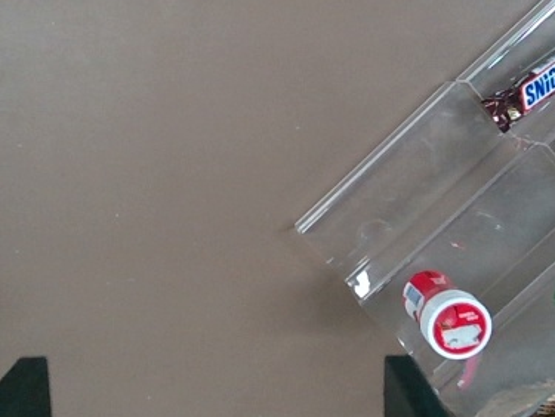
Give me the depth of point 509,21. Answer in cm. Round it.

Around 60 centimeters

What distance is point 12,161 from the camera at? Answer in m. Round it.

Around 0.60 meters

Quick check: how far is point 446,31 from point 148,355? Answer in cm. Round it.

Around 46 centimeters

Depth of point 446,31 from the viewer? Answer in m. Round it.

Around 0.60 meters

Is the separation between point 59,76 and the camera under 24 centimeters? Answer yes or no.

No

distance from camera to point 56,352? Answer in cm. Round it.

Around 64 centimeters

